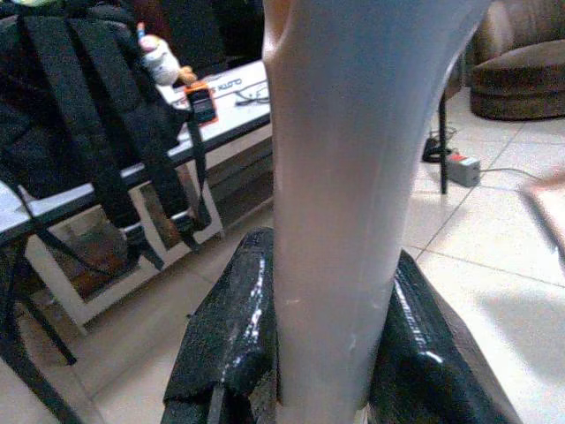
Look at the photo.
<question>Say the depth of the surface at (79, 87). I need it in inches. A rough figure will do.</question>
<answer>18 in</answer>
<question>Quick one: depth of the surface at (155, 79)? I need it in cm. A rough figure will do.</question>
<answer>66 cm</answer>
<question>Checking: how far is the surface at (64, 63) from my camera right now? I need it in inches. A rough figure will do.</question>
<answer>18 in</answer>
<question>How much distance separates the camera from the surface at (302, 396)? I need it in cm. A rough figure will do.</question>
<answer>7 cm</answer>
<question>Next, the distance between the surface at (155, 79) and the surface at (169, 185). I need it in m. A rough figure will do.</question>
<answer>0.23 m</answer>
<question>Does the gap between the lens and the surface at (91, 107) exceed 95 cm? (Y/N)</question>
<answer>N</answer>
